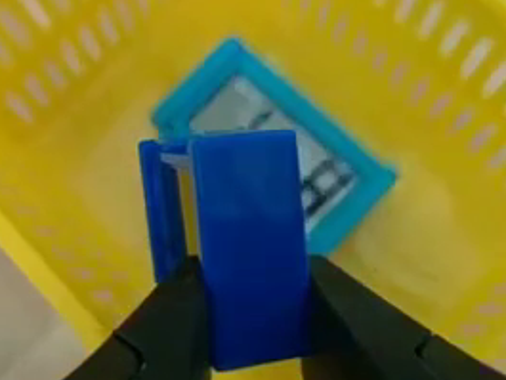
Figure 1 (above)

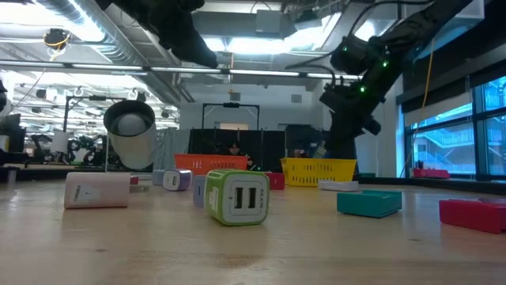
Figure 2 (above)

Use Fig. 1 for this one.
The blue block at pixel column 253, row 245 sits 93 mm from the camera.
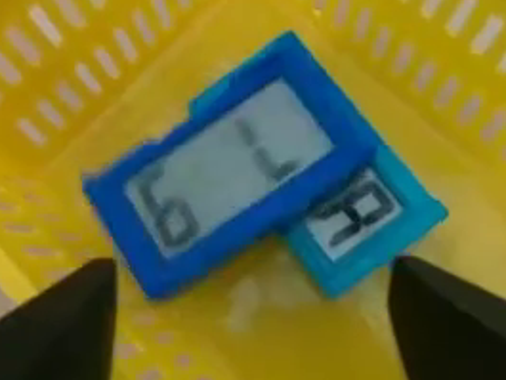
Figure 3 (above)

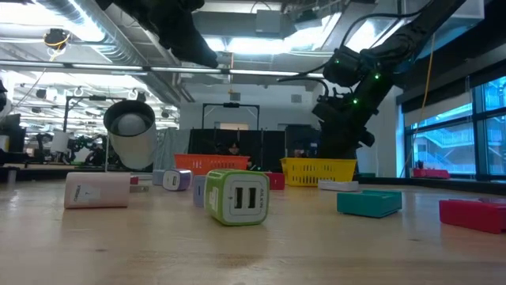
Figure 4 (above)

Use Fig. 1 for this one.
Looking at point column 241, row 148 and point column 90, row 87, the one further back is point column 90, row 87.
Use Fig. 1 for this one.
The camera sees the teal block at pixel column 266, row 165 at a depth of 94 mm.
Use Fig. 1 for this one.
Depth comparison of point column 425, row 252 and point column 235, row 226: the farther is point column 425, row 252.
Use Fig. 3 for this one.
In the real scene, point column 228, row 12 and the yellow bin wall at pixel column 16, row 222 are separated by 89 mm, point to point.
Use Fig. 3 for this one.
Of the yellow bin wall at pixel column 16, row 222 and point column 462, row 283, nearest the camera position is point column 462, row 283.
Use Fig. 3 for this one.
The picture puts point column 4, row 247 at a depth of 115 mm.
